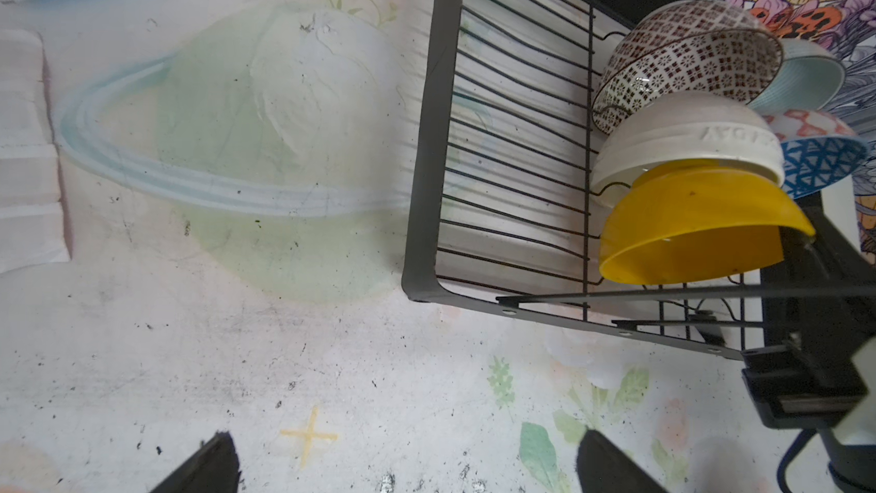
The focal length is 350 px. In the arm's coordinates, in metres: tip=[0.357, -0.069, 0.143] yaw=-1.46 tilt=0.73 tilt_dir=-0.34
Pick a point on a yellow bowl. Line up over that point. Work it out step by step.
Yellow bowl: pixel (698, 219)
Where the gripper would land: (328, 382)
Offset right in the image ≈ 0.186 m
Offset up in the image ≈ 0.086 m
Image right, in the arm's axes = (cos(yaw), sin(yaw)) = (cos(-1.46), sin(-1.46)) = (0.111, -0.994)
Image up, in the arm's axes = (-sin(yaw), cos(yaw)) = (0.994, 0.111)
Move = offset right · image right + offset up · image up = 0.186 · (0.111, -0.994) + 0.086 · (0.994, 0.111) = (0.106, -0.175) m
Target = tip + move = (0.357, -0.069) + (0.106, -0.175) = (0.463, -0.244) m
Distance to move = √(0.106² + (-0.175)²) = 0.205 m
Lined up before the move (within 0.02 m)? 0.205 ≥ 0.02, so no
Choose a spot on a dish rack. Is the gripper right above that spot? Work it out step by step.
Dish rack: pixel (533, 20)
Where the gripper would land: (328, 382)
Offset right in the image ≈ 0.164 m
Offset up in the image ≈ 0.276 m
Image right, in the arm's axes = (cos(yaw), sin(yaw)) = (cos(-1.46), sin(-1.46)) = (0.111, -0.994)
Image up, in the arm's axes = (-sin(yaw), cos(yaw)) = (0.994, 0.111)
Move = offset right · image right + offset up · image up = 0.164 · (0.111, -0.994) + 0.276 · (0.994, 0.111) = (0.293, -0.132) m
Target = tip + move = (0.357, -0.069) + (0.293, -0.132) = (0.650, -0.201) m
Distance to move = √(0.293² + (-0.132)²) = 0.321 m
Lined up (within 0.02 m)? 0.321 ≥ 0.02, so no
